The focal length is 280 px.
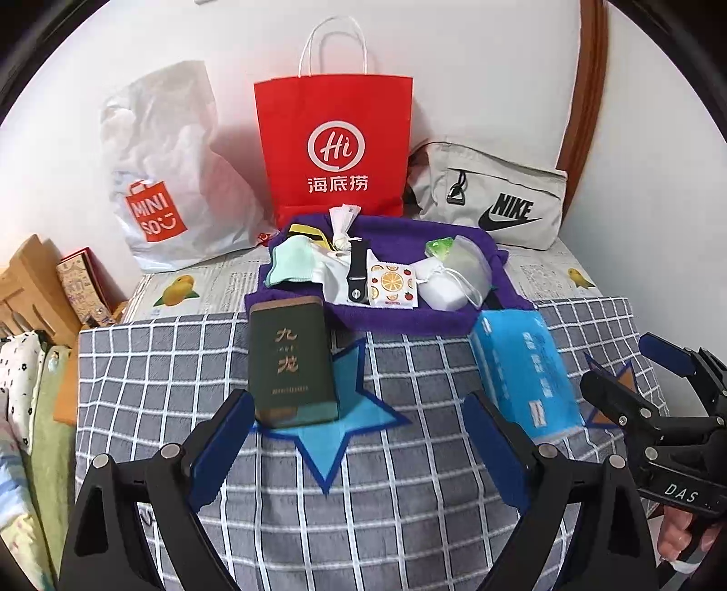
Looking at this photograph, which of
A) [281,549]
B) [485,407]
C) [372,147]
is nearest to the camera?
[485,407]

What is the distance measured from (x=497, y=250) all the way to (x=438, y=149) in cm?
20.2

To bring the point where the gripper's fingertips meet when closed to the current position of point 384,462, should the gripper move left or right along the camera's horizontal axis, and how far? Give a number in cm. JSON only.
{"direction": "right", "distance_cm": 2.5}

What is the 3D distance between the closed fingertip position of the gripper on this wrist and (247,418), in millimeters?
54

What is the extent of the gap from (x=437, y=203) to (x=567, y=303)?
28.1cm

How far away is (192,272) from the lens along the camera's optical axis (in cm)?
40.4

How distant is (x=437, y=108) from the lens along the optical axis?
16.80 inches

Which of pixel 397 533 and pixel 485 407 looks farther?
pixel 397 533

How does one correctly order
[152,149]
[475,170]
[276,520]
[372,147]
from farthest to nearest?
[475,170] → [372,147] → [152,149] → [276,520]

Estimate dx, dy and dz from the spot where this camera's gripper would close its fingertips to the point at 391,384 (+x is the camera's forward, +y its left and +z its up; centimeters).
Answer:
(16.5, -3.6, -4.0)

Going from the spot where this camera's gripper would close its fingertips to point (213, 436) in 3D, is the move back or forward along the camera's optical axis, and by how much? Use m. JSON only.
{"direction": "back", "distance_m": 0.054}

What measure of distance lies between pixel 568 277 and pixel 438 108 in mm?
422

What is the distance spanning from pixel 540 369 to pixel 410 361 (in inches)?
5.86

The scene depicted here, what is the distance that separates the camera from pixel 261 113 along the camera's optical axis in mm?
307

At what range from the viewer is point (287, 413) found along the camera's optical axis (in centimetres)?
22.8

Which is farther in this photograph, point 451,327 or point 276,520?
point 451,327

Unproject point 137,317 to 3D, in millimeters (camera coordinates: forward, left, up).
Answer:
(342, 351, -2)

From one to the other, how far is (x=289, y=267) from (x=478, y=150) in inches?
14.80

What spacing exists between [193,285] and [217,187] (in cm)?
15.8

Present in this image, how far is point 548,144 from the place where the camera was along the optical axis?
0.488 metres

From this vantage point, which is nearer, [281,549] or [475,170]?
[281,549]

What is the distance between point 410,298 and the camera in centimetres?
35.1

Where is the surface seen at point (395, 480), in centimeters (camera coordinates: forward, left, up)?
(22.8, -3.4, -15.4)

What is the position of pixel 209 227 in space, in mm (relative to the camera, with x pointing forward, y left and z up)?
(356, 220, 131)

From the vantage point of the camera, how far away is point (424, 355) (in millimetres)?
321

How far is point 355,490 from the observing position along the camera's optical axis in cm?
22.2

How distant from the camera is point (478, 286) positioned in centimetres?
35.7
